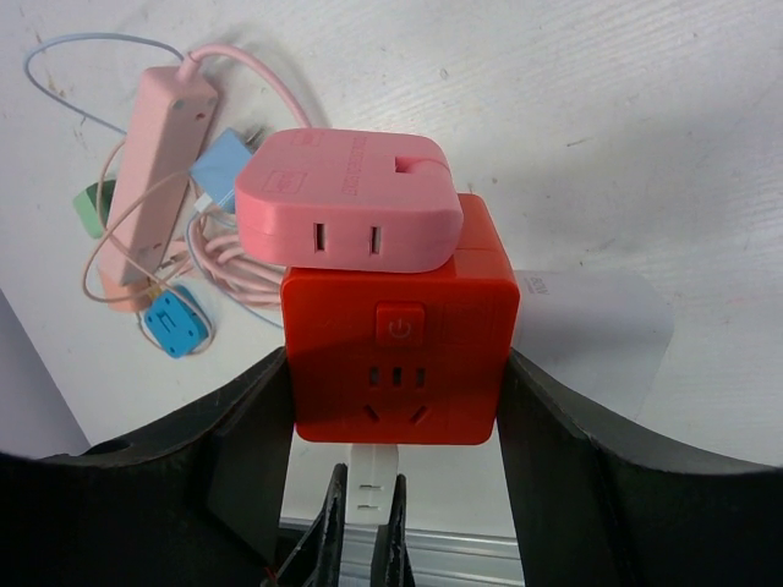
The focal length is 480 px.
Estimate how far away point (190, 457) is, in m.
0.073
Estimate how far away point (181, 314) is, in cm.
43.2
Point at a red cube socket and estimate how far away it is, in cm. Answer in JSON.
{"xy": [398, 355], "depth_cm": 12.6}
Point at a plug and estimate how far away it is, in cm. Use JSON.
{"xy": [355, 201], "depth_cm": 10.6}
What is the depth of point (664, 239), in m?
0.249
